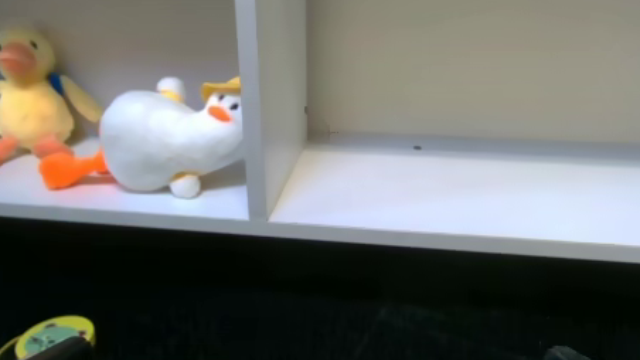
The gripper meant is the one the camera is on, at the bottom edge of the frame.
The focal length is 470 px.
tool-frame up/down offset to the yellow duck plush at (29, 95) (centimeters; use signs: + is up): -3.5
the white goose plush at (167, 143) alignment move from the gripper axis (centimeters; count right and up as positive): [-11.3, -4.5]
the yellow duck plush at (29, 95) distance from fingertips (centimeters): 43.1
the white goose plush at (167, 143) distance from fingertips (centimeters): 27.1
